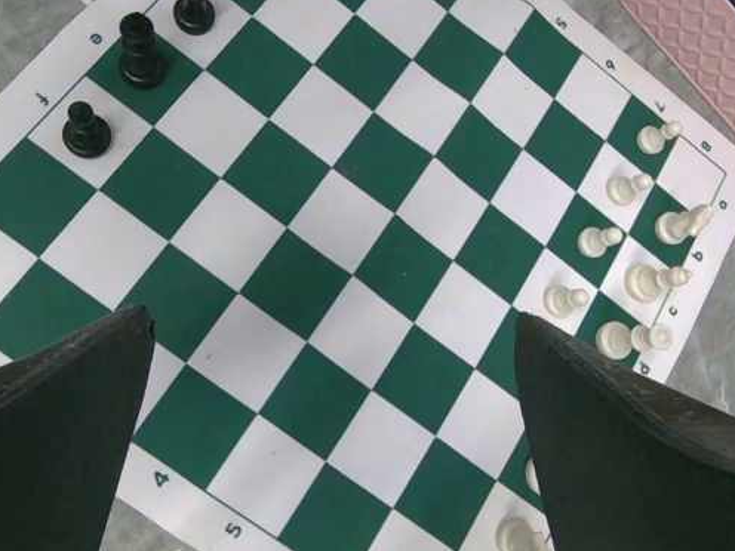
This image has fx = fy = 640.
<question>The black pawn @ (194, 9), the black chessmen @ (85, 132): which is nearer to the fingertips?
(A) the black chessmen
(B) the black pawn</question>
<answer>(A) the black chessmen</answer>
<question>tcp to the board @ (338, 196) along the approach axis, how far
(A) 5.1 inches
(B) 3.4 inches</question>
<answer>(A) 5.1 inches</answer>
